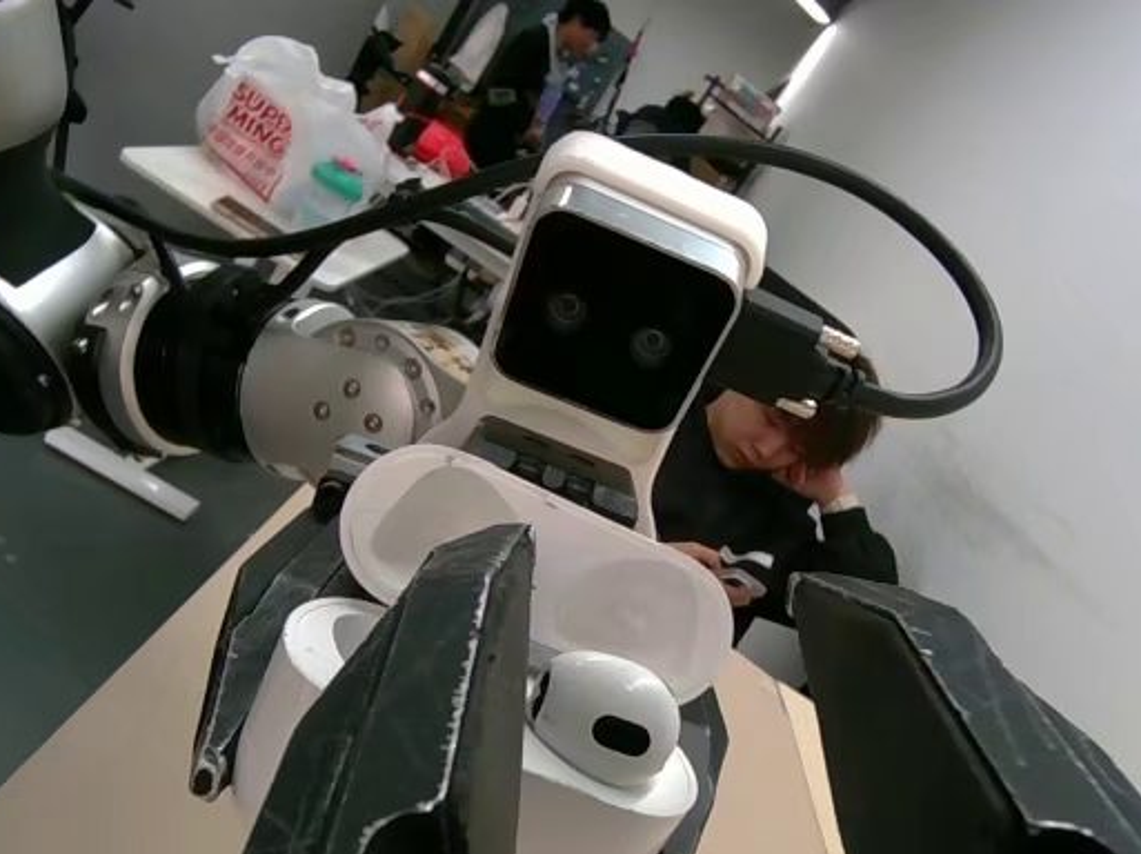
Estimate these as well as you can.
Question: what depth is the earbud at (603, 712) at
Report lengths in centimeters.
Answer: It's roughly 10.3 cm from the lens.

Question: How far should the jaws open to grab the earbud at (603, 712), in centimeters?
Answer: I'd put it at 1.7 cm.

